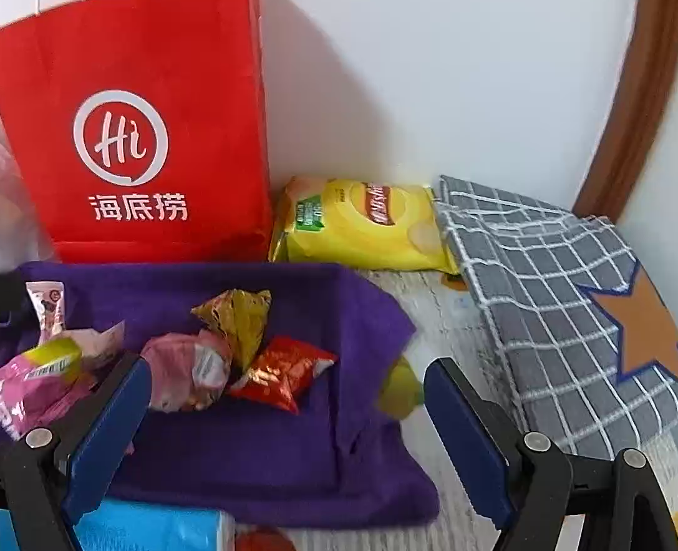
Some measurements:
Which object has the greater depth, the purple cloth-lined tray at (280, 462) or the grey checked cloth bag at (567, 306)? I'd go with the grey checked cloth bag.
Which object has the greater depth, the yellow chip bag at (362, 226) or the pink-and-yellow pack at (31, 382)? I'd go with the yellow chip bag.
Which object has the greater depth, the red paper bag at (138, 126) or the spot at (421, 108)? I'd go with the spot at (421, 108).
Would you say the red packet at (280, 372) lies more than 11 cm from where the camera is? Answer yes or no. yes
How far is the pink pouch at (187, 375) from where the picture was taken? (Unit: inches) That's 9.3 in.
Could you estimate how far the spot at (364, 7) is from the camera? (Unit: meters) Roughly 0.293 m.
